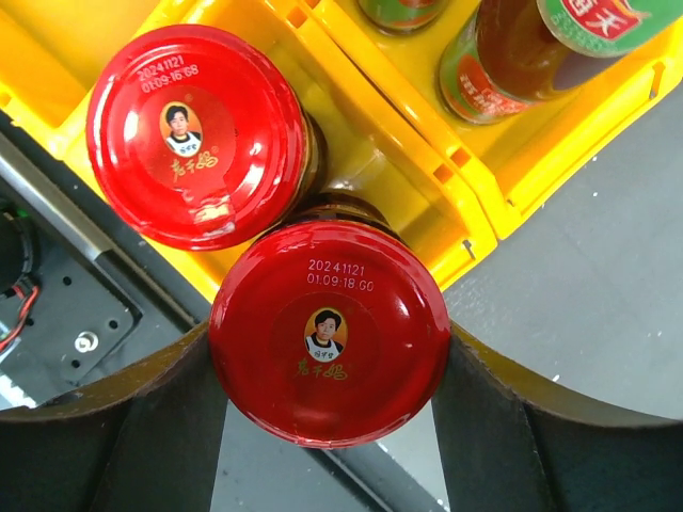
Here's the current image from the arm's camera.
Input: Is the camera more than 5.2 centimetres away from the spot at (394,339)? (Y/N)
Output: Y
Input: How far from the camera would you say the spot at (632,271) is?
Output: About 26.0 centimetres
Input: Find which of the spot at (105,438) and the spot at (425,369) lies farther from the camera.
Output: The spot at (425,369)
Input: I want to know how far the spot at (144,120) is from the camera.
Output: About 12.0 centimetres
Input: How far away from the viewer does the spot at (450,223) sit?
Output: About 23.6 centimetres
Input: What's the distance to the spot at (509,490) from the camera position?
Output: About 7.0 centimetres
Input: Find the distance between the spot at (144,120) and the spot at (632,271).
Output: About 28.2 centimetres
